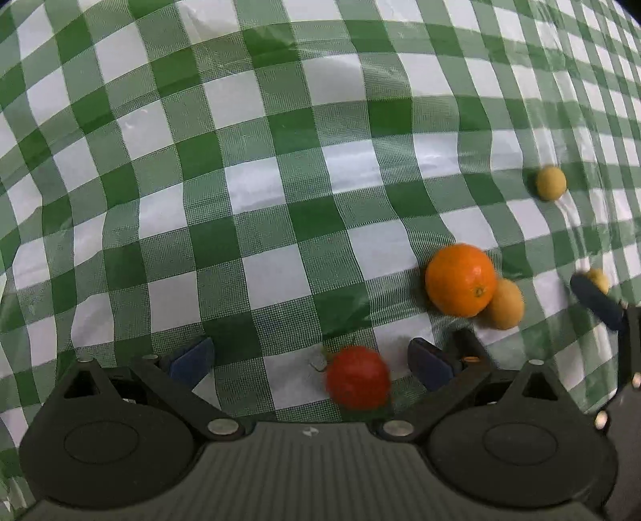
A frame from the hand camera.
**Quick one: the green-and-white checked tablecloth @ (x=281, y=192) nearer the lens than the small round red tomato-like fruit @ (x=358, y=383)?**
no

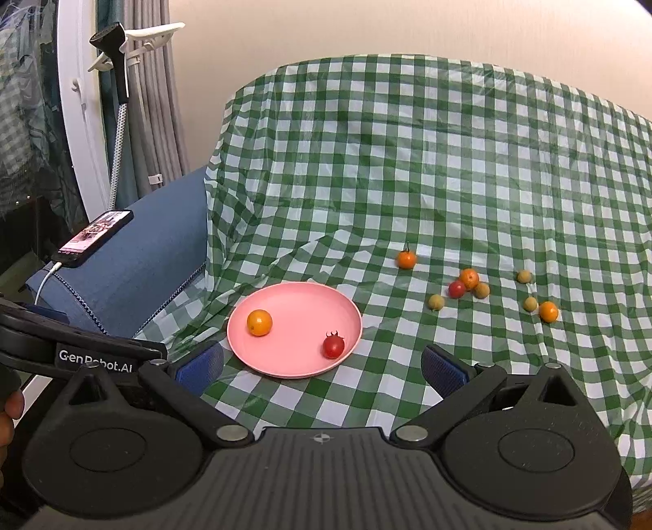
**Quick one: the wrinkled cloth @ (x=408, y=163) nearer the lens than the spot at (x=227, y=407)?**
no

